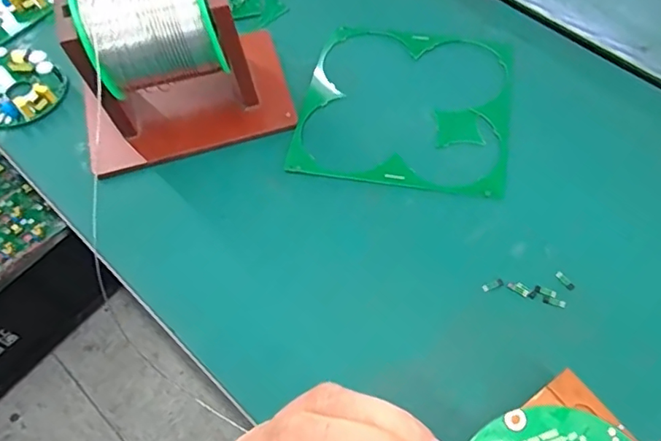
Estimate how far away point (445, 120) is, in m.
0.371
